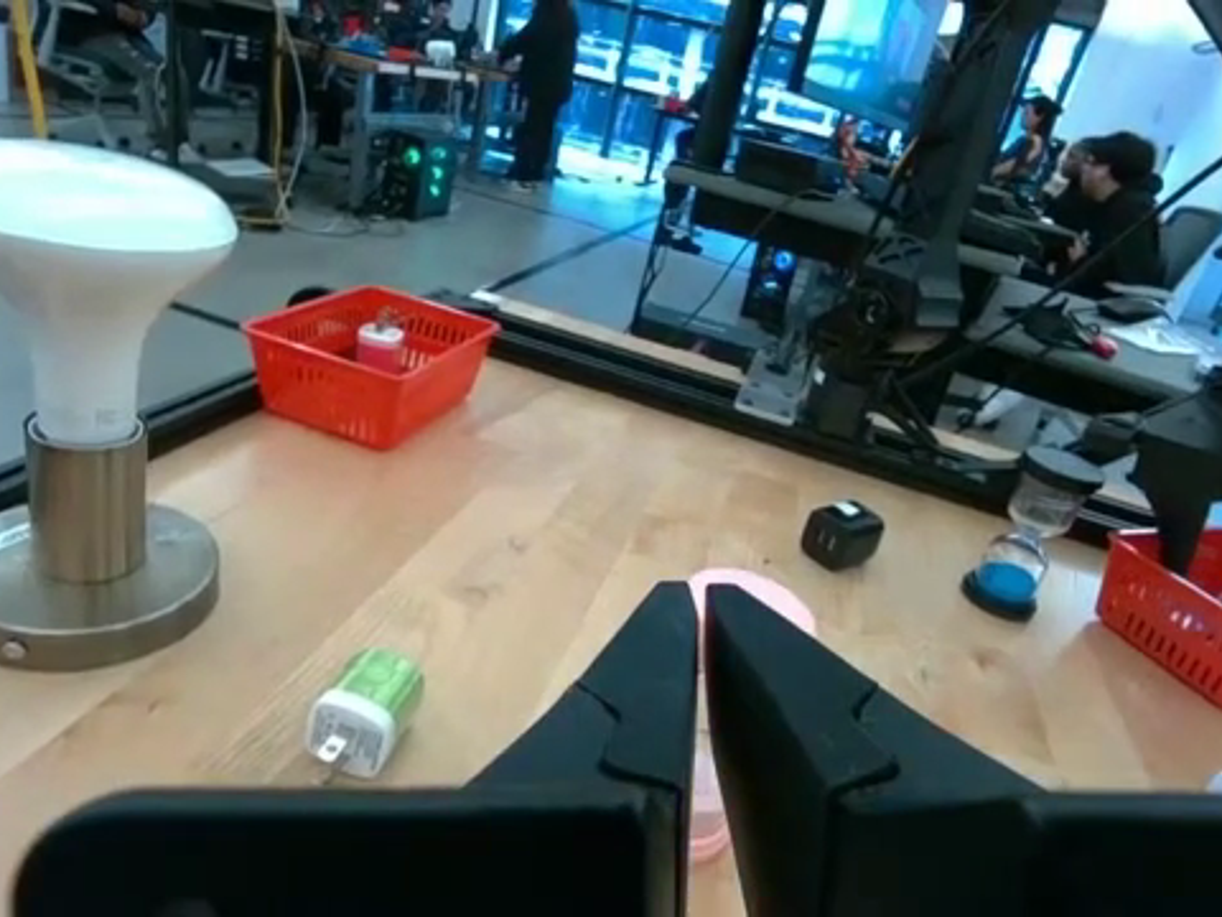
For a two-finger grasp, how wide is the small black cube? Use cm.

Around 4.5 cm across.

